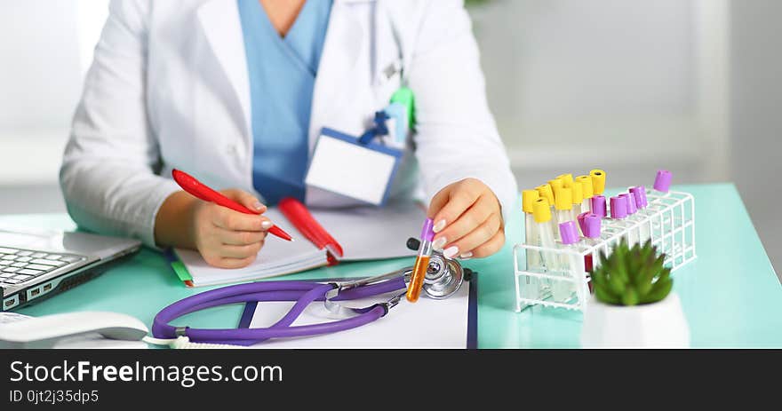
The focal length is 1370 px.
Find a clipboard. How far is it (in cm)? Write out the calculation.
Pixel: (470, 311)
Edge pixels: (243, 311), (477, 312)
Apparent span = √((477 - 243)² + (312 - 311)²) = 234 px
Actual span ≈ 23.2 cm
Distance from the camera = focal length · actual span / apparent span = 1370 · 23.2 / 234 = 135.8 cm
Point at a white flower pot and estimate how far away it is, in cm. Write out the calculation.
Pixel: (635, 325)
Edge pixels: (583, 326), (686, 324)
Apparent span = √((686 - 583)² + (326 - 324)²) = 103 px
Actual span ≈ 8.7 cm
Distance from the camera = focal length · actual span / apparent span = 1370 · 8.7 / 103 = 115.7 cm
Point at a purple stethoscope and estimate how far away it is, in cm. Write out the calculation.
Pixel: (307, 295)
Edge pixels: (152, 329), (469, 276)
Apparent span = √((469 - 152)² + (329 - 276)²) = 321 px
Actual span ≈ 32.7 cm
Distance from the camera = focal length · actual span / apparent span = 1370 · 32.7 / 321 = 139.6 cm
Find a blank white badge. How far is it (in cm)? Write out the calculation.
Pixel: (352, 167)
Edge pixels: (312, 157), (393, 177)
Apparent span = √((393 - 312)² + (177 - 157)²) = 83 px
Actual span ≈ 10.2 cm
Distance from the camera = focal length · actual span / apparent span = 1370 · 10.2 / 83 = 168.4 cm
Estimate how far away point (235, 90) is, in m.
1.70
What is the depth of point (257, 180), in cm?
176.2
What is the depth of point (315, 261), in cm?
152.7
